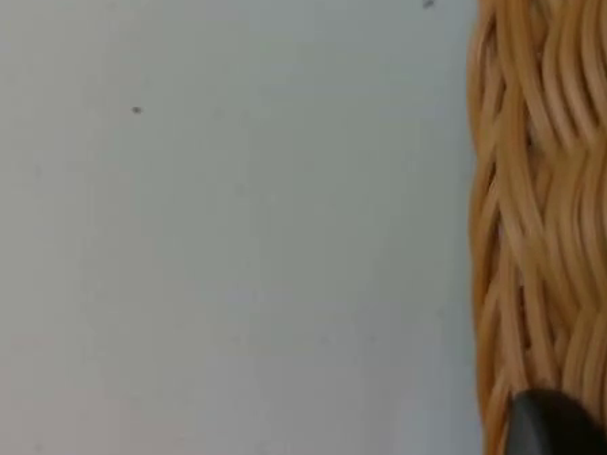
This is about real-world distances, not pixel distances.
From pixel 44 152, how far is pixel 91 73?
0.021 metres

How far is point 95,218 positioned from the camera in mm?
183

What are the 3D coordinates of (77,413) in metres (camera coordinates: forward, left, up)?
(0.181, 0.049, -0.040)

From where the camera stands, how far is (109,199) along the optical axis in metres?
0.185

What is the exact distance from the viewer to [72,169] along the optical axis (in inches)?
7.11

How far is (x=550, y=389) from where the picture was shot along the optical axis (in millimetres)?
116

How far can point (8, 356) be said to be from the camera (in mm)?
173

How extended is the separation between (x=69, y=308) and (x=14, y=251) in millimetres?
17

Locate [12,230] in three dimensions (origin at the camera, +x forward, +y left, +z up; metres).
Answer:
(0.174, 0.061, -0.001)

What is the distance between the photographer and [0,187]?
17.2 centimetres

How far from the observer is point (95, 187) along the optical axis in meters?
0.183

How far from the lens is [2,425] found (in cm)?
17.2

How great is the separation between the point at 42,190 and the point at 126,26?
1.66 inches

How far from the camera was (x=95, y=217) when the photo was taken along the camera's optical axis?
18.3 cm

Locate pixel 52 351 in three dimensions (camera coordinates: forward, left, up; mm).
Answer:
(178, 53, -26)
